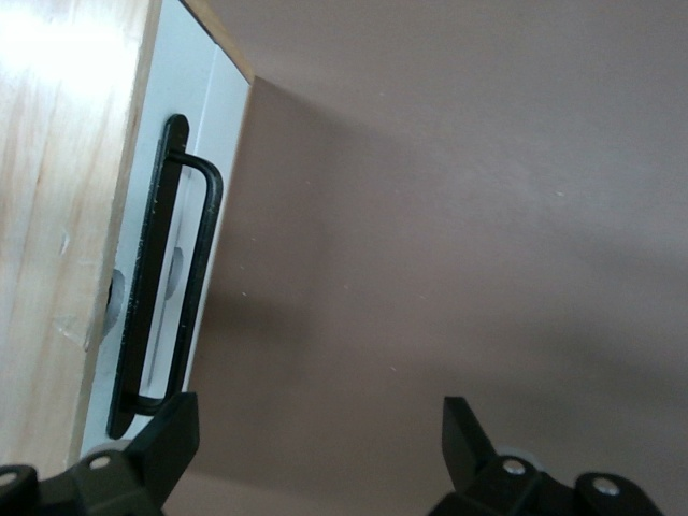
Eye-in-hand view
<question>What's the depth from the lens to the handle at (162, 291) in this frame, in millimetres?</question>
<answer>259mm</answer>
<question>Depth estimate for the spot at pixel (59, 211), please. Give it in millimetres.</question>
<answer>188mm</answer>
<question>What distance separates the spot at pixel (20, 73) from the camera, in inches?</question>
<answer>7.0in</answer>
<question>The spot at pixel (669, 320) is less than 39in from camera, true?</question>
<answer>yes</answer>
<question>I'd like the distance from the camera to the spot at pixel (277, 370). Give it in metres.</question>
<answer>0.426m</answer>
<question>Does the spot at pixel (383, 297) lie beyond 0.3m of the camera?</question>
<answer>yes</answer>
